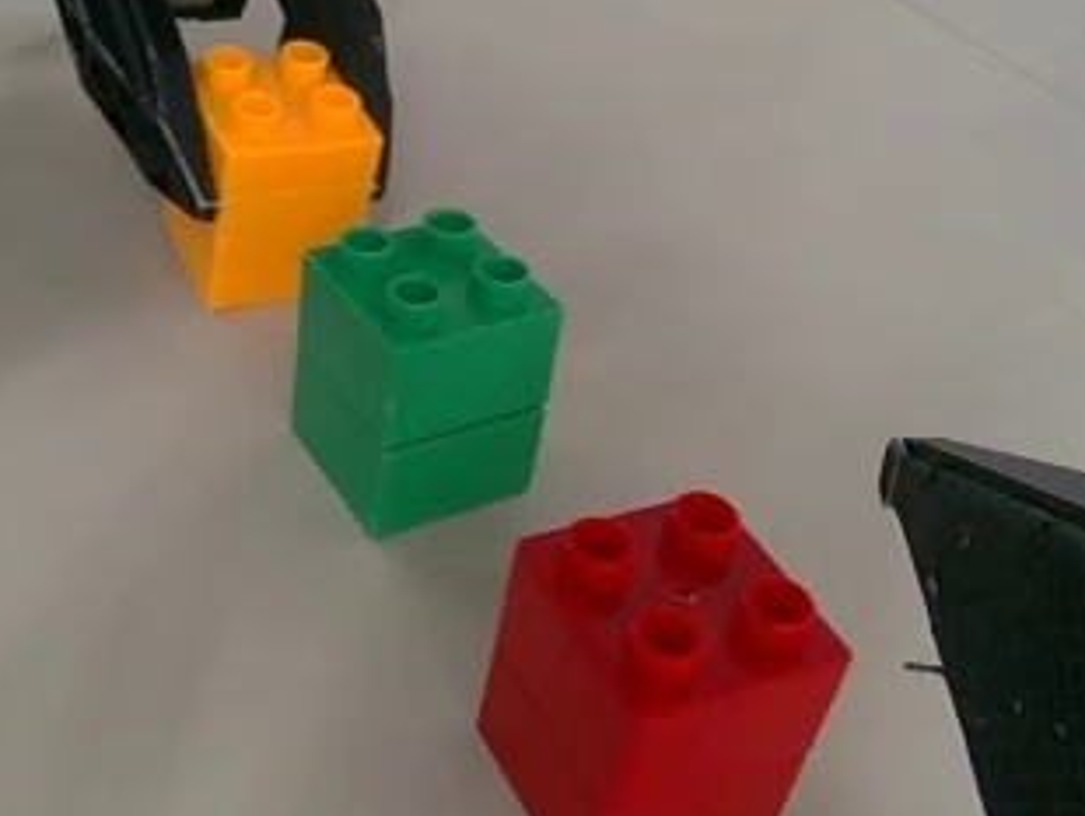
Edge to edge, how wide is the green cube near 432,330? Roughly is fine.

approximately 4 centimetres

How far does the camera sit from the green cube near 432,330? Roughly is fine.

approximately 22 centimetres

